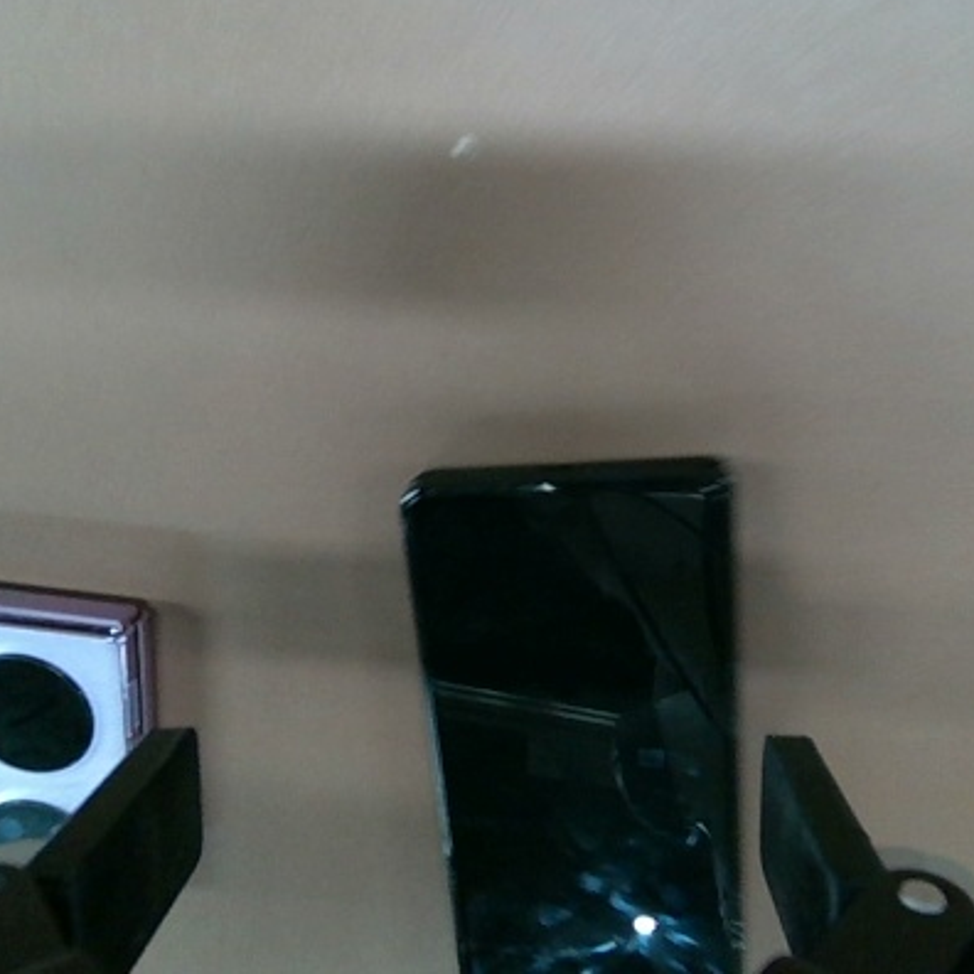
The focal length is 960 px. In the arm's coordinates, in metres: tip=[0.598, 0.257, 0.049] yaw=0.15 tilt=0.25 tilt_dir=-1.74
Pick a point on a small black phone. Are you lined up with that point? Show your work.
Small black phone: pixel (571, 586)
Going straight down, the gripper lands at: (511, 620)
Gap right in the picture ≈ 0.012 m
Gap up in the picture ≈ 0.008 m
Picture right, in the arm's axes = (cos(yaw), sin(yaw)) = (cos(0.15), sin(0.15)) = (0.989, 0.149)
Picture up, in the arm's axes = (-sin(yaw), cos(yaw)) = (-0.149, 0.989)
Move = gap right * picture right + gap up * picture up = 0.012 * (0.989, 0.149) + 0.008 * (-0.149, 0.989) = (0.011, 0.010) m
New position = tip + move = (0.598, 0.257) + (0.011, 0.010) = (0.609, 0.267) m
Length of the move = sqrt(0.011^2 + 0.010^2) = 0.015 m
Lined up (within 0.02 m)? 0.015 < 0.02, so yes
